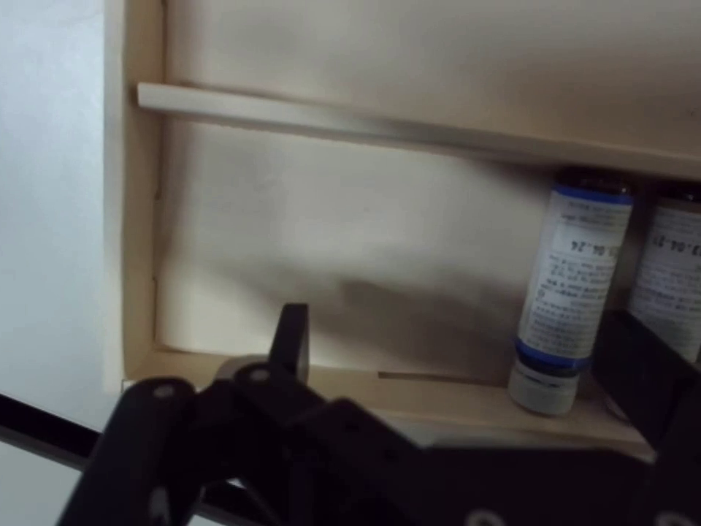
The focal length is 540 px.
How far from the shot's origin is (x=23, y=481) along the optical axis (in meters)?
0.21

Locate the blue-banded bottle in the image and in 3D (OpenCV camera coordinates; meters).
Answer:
(571, 277), at (0.071, 0.005, 0.171)

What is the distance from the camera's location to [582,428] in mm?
178

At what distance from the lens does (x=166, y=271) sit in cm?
18.4

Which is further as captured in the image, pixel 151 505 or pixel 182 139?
pixel 182 139

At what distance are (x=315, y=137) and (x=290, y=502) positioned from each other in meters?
0.11

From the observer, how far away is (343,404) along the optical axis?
0.10 meters

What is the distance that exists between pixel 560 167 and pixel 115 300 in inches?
5.70

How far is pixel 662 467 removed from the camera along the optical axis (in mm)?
81

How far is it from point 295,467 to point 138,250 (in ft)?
0.33

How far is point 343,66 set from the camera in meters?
0.17

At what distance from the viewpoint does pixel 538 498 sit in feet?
0.28

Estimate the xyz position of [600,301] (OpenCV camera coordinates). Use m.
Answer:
(0.080, 0.012, 0.170)

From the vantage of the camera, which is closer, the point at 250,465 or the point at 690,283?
the point at 250,465

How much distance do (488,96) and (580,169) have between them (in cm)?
3.7

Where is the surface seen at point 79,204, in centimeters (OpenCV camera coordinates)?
(-9.1, -2.0, 18.1)

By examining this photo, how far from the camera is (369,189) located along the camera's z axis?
0.18 meters
